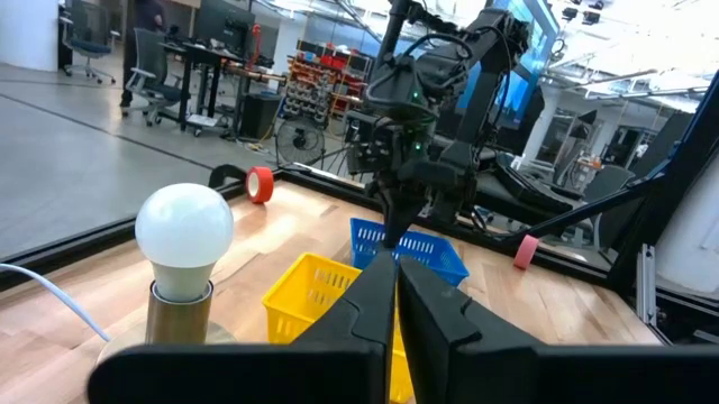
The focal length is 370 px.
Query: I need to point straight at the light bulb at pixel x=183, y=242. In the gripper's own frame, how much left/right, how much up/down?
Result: Move the gripper 0.114 metres to the left and 0.036 metres down.
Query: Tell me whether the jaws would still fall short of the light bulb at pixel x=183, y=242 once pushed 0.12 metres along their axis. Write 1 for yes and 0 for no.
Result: 0
